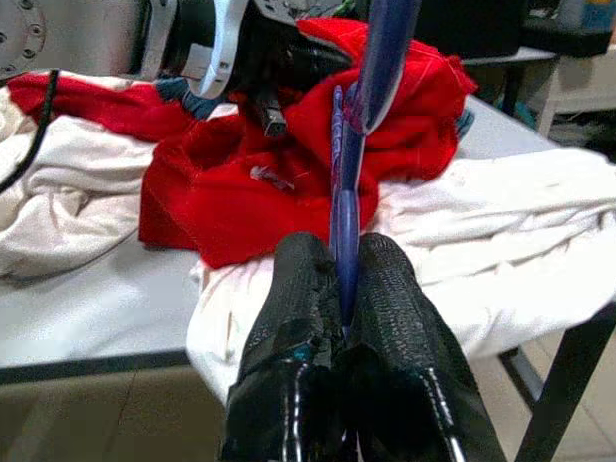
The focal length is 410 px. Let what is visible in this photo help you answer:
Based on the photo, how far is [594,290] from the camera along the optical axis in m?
0.261

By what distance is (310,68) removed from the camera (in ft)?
0.887

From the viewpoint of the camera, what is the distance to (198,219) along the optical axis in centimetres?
28.3

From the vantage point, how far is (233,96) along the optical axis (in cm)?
27.5

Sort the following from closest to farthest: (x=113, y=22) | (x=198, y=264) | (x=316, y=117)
1. (x=113, y=22)
2. (x=316, y=117)
3. (x=198, y=264)

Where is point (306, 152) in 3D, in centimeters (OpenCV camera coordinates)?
(-0.1, -5.5, 28.5)

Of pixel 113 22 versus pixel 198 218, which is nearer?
pixel 113 22

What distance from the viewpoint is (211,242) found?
289mm

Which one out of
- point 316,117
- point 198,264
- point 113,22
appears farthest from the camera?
point 198,264

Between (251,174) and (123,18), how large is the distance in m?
0.116

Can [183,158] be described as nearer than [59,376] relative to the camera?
No

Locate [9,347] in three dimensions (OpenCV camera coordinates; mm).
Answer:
(-191, 74, 259)

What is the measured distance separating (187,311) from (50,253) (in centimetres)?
13.7

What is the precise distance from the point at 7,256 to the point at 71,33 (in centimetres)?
19.3

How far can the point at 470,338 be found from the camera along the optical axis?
255mm

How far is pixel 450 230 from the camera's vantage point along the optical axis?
293mm

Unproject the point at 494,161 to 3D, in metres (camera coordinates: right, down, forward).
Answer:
(0.165, -0.062, 0.355)

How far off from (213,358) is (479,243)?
0.657ft

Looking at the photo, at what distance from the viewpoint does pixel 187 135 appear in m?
0.304

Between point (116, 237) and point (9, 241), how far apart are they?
0.076 m

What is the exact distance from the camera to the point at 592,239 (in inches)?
11.68

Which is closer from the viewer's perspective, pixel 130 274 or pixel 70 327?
pixel 70 327
